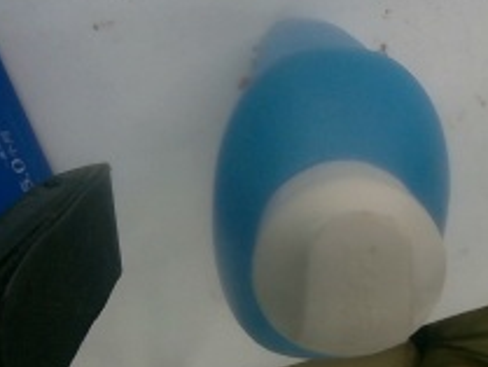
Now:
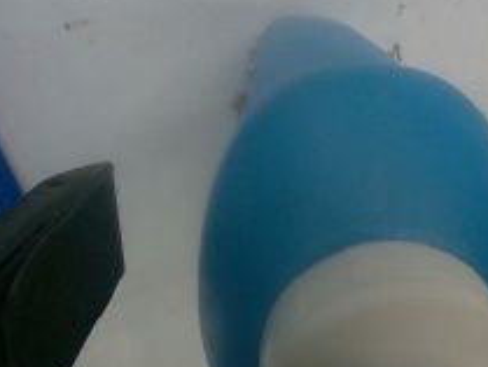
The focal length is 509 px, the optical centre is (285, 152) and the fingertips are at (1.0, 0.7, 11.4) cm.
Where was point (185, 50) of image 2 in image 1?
[197, 48]
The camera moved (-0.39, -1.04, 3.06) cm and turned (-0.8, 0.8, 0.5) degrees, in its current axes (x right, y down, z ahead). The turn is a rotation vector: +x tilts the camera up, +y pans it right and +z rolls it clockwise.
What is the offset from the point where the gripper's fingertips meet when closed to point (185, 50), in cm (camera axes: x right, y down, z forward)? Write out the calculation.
Match in image 1: (197, 48)
Lens distortion: small
Corrected for the turn = (197, 48) rotated by (0.8, -0.8, -0.5) degrees = (188, 41)
Parallax in y = 41 - 50 = -9 px, too small to triangulate
Depth ≈ 22.5 cm
Right of the camera = (x - centre x) · depth / focal length = (185 - 285) · 22.5 / 509 = -4.4 cm
Down from the camera = (y - centre y) · depth / focal length = (50 - 152) · 22.5 / 509 = -4.5 cm
Offset = (right, down, depth) - fingertips = (-4.4, -4.5, 22.5) - (1.0, 0.7, 11.4) = (-5.4, -5.2, 11.1) cm
Between the fingers? no
